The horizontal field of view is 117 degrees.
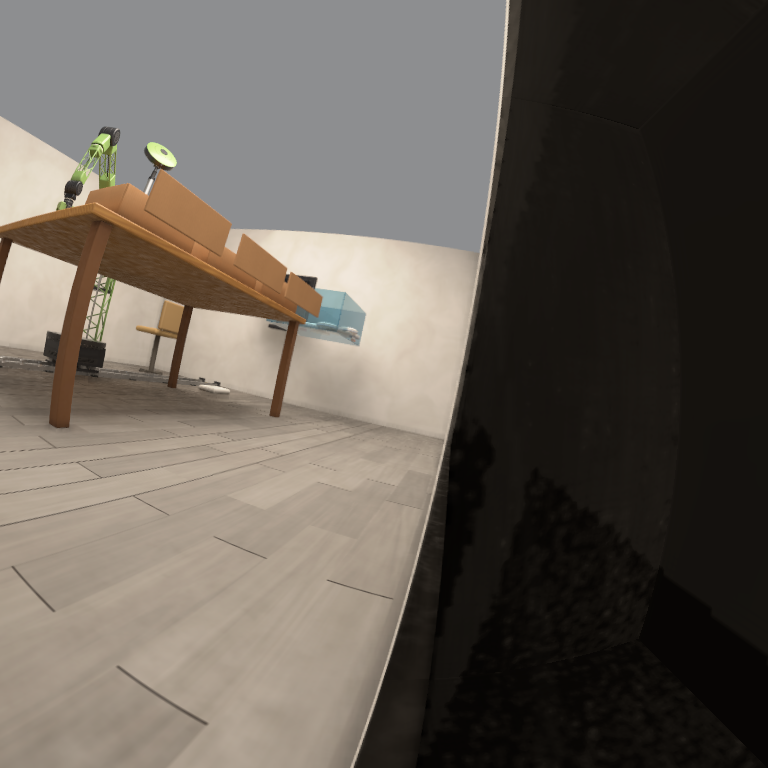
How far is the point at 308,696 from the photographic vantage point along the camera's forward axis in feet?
1.01

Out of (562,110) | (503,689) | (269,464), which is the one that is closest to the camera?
(503,689)

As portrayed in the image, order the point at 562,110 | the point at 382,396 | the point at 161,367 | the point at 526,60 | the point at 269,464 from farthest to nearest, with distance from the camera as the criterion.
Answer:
1. the point at 161,367
2. the point at 382,396
3. the point at 269,464
4. the point at 526,60
5. the point at 562,110

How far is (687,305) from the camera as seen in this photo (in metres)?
0.08

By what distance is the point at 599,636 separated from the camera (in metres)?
0.08

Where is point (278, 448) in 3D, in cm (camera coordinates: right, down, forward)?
(-46.7, 28.6, 160.9)

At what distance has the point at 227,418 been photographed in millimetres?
2056

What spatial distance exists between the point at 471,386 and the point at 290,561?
1005mm

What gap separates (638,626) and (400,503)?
116.5cm

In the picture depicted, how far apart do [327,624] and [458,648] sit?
0.26 m

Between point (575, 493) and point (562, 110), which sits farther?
point (562, 110)

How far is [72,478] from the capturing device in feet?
2.10

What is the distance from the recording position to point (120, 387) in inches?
82.09

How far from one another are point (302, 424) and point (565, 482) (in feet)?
8.23

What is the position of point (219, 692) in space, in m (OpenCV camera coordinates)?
(-0.173, 0.325, 0.276)

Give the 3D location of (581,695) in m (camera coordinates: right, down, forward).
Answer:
(0.058, 0.091, 0.073)

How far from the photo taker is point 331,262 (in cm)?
396.4

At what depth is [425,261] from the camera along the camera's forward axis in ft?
12.39

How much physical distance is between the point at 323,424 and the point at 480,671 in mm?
2704

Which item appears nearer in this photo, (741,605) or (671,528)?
(741,605)

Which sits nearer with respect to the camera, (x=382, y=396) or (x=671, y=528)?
(x=671, y=528)

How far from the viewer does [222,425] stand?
1807mm

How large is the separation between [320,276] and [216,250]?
2704mm
